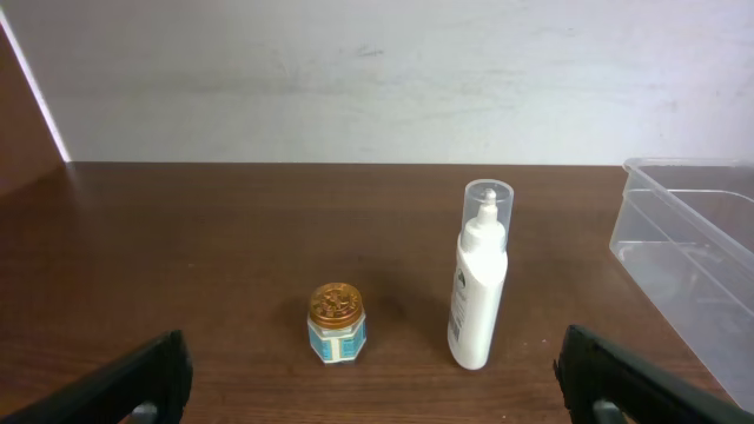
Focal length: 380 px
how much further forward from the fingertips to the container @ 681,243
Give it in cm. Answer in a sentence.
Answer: Along the gripper's pointing direction, the container @ 681,243 lies ahead of the fingertips by 19.8 centimeters.
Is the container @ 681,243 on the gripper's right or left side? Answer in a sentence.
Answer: From the hand's current position, the container @ 681,243 is to the right.
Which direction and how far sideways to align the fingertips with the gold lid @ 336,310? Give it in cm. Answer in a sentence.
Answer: The left/right gap between the gripper fingers and the gold lid @ 336,310 measures 3.0 centimeters to the left.
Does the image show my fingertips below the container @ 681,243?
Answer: Yes.
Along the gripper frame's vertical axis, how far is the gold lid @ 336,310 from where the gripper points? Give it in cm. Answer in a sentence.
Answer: In gripper coordinates, the vertical correction needed to align with the gold lid @ 336,310 is 11.0 centimeters down.
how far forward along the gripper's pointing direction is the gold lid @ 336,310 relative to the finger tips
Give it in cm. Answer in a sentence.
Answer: The forward distance from the fingertips along the gripper's pointing direction to the gold lid @ 336,310 is 14.4 centimeters.
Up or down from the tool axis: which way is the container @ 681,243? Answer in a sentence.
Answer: To aim directly at the container @ 681,243, the end effector must shift, in its own frame, down.
